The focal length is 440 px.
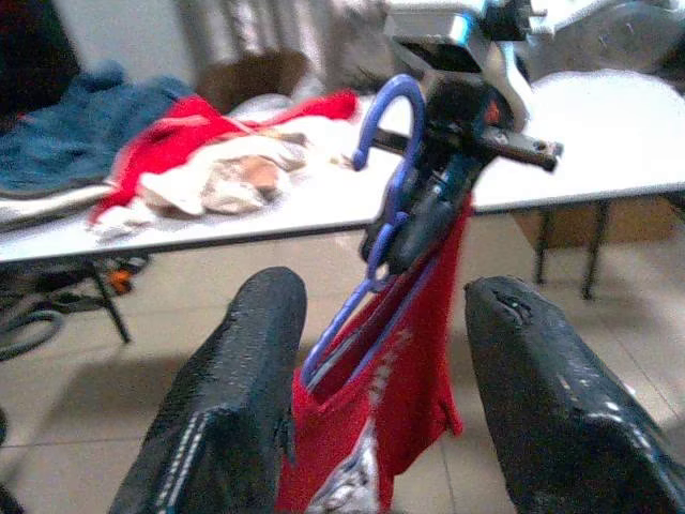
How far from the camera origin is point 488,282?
0.302 feet

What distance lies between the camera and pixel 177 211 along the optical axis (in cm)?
63.6

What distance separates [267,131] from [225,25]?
0.817 m

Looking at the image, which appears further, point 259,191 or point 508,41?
point 259,191

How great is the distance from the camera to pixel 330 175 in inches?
26.92

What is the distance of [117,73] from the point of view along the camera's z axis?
32.44 inches

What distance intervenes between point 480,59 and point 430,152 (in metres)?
0.063

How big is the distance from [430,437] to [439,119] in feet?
1.236

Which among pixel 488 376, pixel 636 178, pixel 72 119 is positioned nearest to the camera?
pixel 488 376

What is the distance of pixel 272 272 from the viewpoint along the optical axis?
0.096 meters

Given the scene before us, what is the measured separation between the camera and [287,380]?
74mm

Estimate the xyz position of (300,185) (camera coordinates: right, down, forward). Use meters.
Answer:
(-0.070, -0.108, 0.666)

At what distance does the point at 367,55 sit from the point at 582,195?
0.696 metres

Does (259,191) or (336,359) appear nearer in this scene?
(336,359)

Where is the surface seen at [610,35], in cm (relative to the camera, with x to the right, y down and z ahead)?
(17.9, -14.9, 29.4)

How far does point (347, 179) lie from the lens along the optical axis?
66.1 centimetres

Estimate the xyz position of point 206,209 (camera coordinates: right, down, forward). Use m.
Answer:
(-0.202, -0.069, 0.631)

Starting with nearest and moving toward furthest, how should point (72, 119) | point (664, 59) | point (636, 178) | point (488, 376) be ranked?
1. point (488, 376)
2. point (664, 59)
3. point (636, 178)
4. point (72, 119)

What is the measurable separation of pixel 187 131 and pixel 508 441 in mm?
774

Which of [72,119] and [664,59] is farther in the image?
[72,119]

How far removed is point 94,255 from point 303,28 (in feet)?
2.644

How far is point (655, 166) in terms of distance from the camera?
1.779 feet

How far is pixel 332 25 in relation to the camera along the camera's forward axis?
1.037 metres
